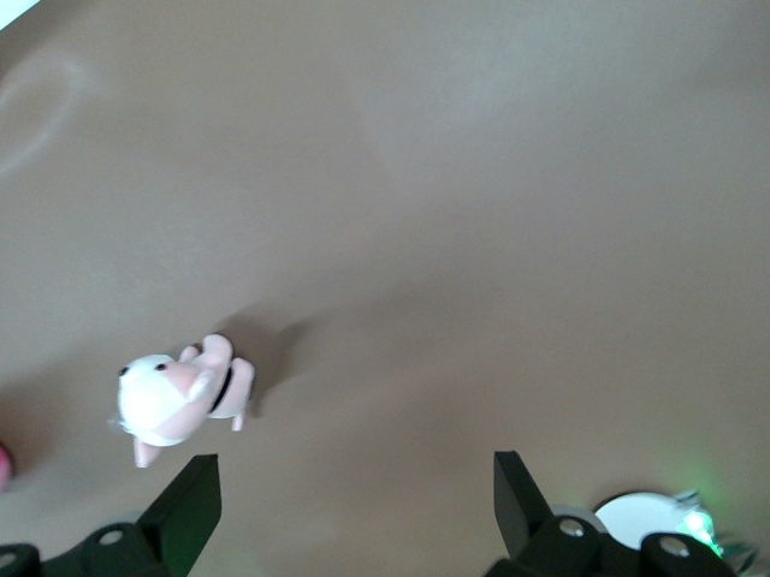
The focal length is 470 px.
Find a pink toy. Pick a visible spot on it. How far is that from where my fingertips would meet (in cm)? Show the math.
Where the fingertips would meet: at (357, 459), depth ≈ 16.4 cm
Pink toy: at (166, 396), depth ≈ 55.5 cm
Ahead = object depth - fingertip depth = 55.5 - 16.4 = 39.1 cm
Right of the fingertips ≈ -25.4 cm
Down from the fingertips ≈ 6.7 cm
Distance = sqrt(ahead^2 + right^2 + down^2) = sqrt(39.1^2 + (-25.4)^2 + 6.7^2) = 47.1 cm
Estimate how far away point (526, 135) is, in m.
0.55
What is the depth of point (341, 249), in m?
0.62
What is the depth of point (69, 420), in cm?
77.4
